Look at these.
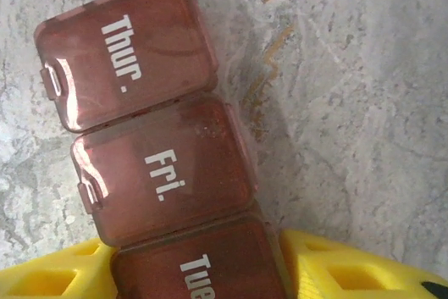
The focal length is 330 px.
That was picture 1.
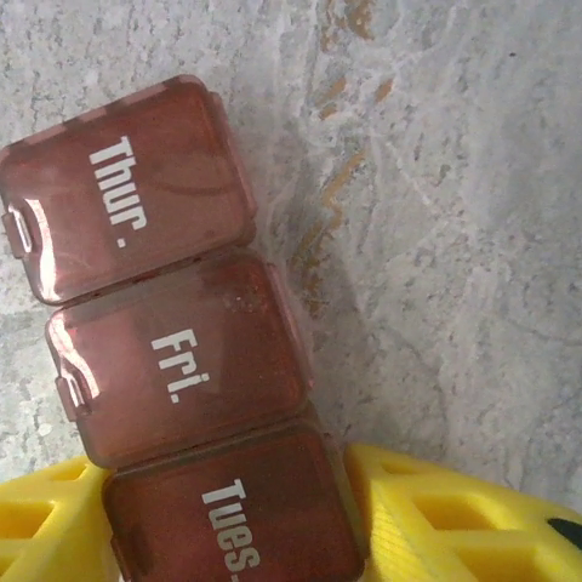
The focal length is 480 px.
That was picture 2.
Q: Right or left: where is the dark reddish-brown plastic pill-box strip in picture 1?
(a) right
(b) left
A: (b)
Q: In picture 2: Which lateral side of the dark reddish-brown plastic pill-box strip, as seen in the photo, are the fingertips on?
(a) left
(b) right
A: (b)
